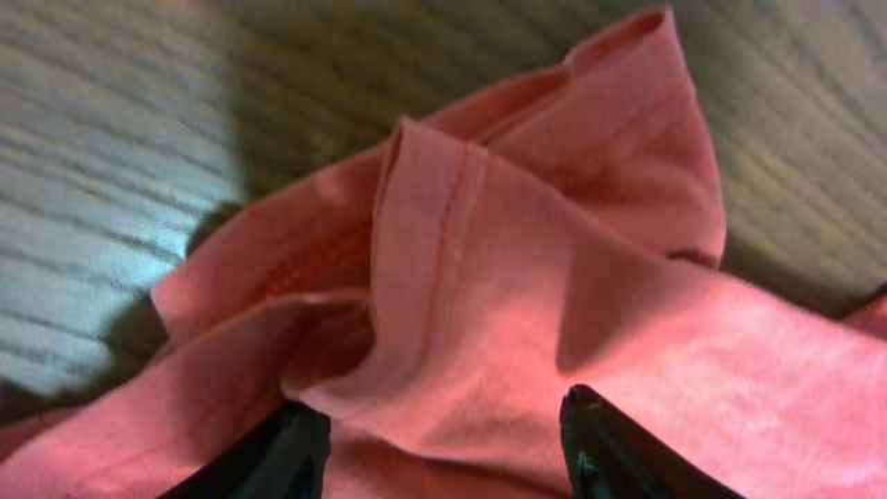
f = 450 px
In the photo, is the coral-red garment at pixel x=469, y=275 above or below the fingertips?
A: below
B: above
B
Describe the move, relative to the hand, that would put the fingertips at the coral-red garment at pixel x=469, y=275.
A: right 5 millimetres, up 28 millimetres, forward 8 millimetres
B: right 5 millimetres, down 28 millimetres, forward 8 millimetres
A
